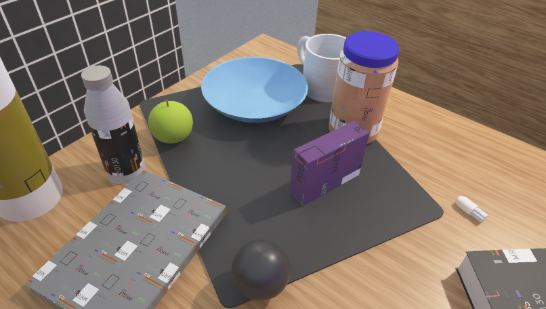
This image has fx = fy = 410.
Q: distance between the mug at (320, 66) and the box at (327, 162) in cm?

20.4

Pick the nearer of the bottle at (112, 126) and the mug at (320, 66).

bottle

Camera distance of the box at (327, 162) in cm?

48.8

how about pixel (43, 167), is it farther than 70 cm from the camera
Return a boolean.

False

